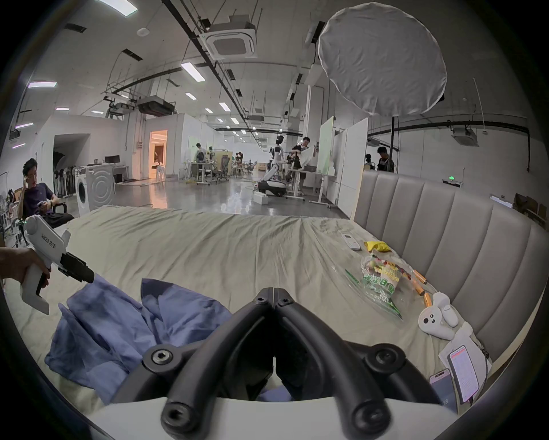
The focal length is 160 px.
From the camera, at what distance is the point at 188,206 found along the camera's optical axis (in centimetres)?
282.6

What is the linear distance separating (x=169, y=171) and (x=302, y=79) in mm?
6671

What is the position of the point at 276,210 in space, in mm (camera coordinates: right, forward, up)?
(22, 2865, 169)

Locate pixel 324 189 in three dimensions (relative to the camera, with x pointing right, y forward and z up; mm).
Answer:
(1383, 4373, 870)

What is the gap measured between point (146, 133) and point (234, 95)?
4.339 metres

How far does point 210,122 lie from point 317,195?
5990 mm

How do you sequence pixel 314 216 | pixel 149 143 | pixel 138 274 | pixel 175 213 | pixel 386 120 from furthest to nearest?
pixel 386 120 > pixel 149 143 > pixel 314 216 > pixel 175 213 > pixel 138 274

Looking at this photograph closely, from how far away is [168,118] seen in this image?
5145 mm

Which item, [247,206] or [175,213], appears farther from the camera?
[247,206]

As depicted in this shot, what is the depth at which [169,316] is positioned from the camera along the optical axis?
0.251 meters

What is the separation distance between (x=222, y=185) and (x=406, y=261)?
5206 mm

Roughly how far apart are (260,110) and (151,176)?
5.841 metres

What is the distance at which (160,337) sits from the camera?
0.659 ft

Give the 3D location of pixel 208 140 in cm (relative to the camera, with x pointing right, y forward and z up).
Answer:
(-301.3, 640.3, 362.0)

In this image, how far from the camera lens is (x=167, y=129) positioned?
530.4 cm

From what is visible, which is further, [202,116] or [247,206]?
[202,116]

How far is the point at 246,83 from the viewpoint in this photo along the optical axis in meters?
5.257

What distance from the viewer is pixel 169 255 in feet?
1.502

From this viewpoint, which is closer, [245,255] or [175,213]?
[245,255]

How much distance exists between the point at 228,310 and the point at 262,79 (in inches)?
300.15

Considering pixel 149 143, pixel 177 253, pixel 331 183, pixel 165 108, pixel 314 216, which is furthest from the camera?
pixel 149 143

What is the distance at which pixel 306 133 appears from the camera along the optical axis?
204.12 inches

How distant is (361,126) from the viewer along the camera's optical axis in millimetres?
2187
